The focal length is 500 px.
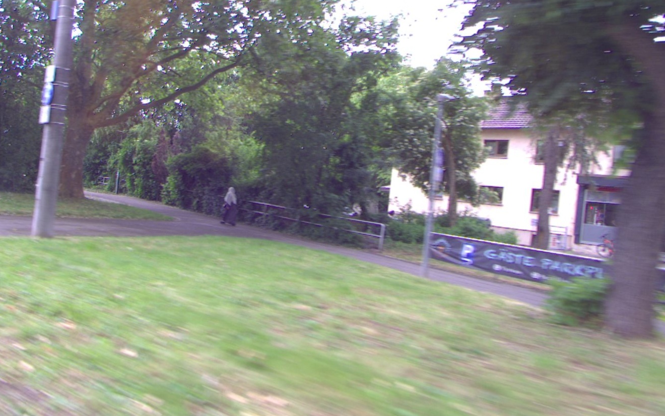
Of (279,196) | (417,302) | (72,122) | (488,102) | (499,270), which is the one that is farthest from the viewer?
(279,196)

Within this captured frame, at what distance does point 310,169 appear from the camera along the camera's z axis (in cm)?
1844

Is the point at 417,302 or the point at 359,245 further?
the point at 359,245

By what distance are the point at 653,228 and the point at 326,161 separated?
1460cm

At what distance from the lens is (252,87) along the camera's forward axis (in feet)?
74.9

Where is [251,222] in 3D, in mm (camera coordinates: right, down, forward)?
(-3745, 626, 22597)

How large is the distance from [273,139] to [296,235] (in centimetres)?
392

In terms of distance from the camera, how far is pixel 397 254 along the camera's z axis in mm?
17493

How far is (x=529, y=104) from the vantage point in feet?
31.8

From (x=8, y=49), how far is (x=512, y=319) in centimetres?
2094

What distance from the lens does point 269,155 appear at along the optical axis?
22.6 m

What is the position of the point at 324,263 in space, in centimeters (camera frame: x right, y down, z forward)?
(-19, 113, 1047)

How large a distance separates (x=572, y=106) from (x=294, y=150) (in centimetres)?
1121

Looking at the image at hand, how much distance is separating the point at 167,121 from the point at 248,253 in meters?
25.3

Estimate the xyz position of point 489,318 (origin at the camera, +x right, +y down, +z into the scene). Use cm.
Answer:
(212, 146, 709)

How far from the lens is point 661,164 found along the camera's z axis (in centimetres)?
729

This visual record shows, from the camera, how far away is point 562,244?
29455 mm

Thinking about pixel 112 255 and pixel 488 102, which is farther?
pixel 488 102

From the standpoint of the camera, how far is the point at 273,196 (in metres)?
24.0

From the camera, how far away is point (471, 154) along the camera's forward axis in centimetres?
2515

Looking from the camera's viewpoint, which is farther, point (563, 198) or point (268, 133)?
point (563, 198)

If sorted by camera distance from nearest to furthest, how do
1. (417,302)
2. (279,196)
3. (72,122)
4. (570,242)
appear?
(417,302), (72,122), (279,196), (570,242)

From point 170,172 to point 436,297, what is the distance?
2356 centimetres
